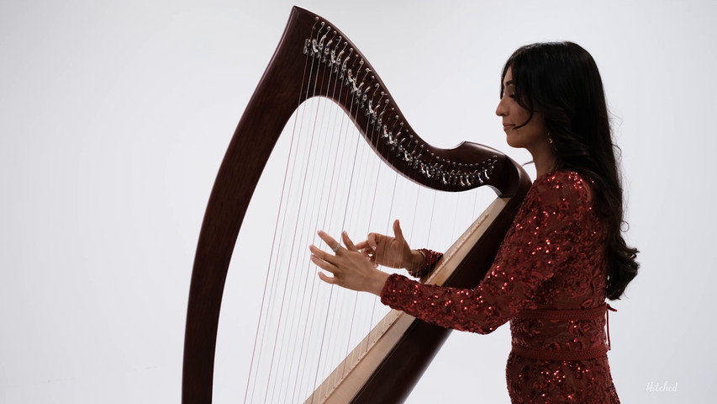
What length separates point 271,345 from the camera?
125 inches

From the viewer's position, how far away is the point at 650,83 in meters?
3.34

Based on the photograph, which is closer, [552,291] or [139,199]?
[552,291]

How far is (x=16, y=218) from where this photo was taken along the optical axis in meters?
3.05

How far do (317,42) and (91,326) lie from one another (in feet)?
8.99

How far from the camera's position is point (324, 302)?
10.3 ft

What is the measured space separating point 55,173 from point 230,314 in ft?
4.05

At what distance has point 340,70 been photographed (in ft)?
3.86

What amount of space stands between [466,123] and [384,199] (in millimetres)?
713

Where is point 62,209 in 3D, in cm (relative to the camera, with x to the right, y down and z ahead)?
(-154, 4, 314)

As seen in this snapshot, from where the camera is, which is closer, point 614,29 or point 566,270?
point 566,270

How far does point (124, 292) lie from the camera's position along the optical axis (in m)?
3.34

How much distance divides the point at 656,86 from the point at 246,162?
3.03 metres

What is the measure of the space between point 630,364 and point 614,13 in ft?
6.46

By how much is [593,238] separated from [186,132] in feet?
8.81

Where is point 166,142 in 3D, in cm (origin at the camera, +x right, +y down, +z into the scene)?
(-107, -33, 338)

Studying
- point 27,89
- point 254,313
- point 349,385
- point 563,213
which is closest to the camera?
point 563,213

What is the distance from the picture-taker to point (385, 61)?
151 inches

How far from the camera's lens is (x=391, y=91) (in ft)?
12.5

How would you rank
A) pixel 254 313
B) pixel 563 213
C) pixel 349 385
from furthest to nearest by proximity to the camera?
1. pixel 254 313
2. pixel 349 385
3. pixel 563 213

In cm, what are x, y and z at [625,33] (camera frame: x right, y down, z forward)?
(149, -94, 337)

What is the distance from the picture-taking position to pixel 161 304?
135 inches

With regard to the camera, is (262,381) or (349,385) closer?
(349,385)
